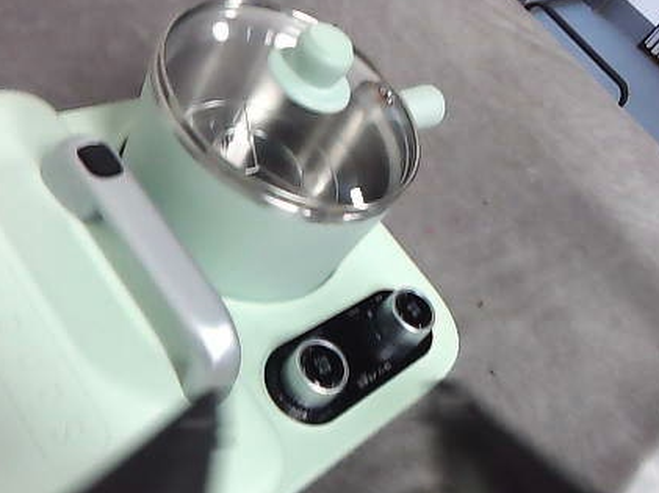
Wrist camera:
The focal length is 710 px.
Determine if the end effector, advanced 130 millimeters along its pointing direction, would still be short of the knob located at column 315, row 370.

Yes

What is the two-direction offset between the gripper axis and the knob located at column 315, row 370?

Left by 9 millimeters / down by 130 millimeters

